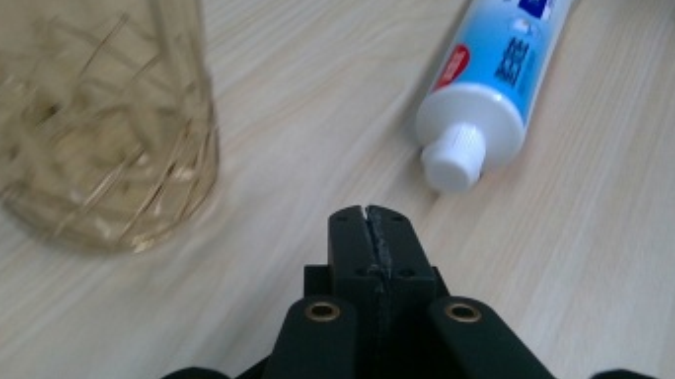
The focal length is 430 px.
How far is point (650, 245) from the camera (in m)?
0.156
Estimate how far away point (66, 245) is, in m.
0.139
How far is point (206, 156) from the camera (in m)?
0.138
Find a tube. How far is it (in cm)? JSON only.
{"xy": [474, 111], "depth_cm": 15.0}
